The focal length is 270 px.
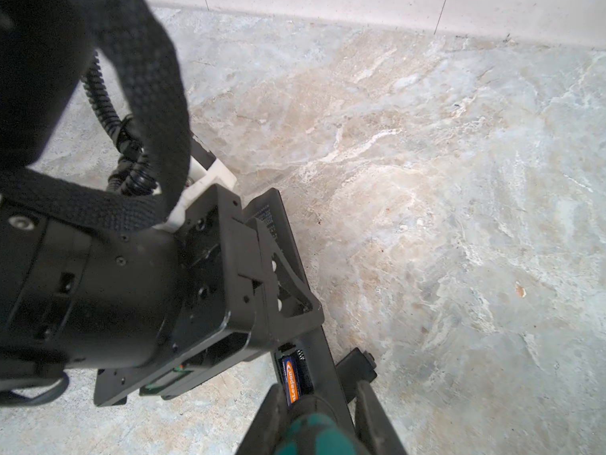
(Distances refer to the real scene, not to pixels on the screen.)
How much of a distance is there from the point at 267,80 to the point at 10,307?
1.051 ft

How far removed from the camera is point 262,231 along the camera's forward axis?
0.140 m

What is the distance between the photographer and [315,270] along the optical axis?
0.751 feet

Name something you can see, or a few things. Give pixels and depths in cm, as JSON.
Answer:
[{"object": "green-handled screwdriver", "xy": [317, 440], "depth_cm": 6.1}]

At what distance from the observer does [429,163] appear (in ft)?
0.882

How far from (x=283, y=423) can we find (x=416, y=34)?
0.428 meters

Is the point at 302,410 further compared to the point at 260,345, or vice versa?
the point at 260,345

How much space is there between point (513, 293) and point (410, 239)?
0.090 meters

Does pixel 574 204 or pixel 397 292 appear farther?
pixel 574 204

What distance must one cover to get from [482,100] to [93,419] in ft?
1.479

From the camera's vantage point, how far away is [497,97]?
302 millimetres

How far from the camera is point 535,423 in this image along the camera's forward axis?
0.171 m

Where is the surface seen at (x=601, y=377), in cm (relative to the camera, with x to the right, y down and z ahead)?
(21.8, 10.2, 18.0)

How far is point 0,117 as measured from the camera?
0.065 metres

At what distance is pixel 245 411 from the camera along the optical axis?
7.34 inches

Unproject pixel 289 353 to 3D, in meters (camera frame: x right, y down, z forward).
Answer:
(-0.009, 0.079, 0.175)

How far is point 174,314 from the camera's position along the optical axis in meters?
0.106

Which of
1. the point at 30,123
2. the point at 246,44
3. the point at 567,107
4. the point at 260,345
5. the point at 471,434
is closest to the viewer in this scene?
the point at 30,123
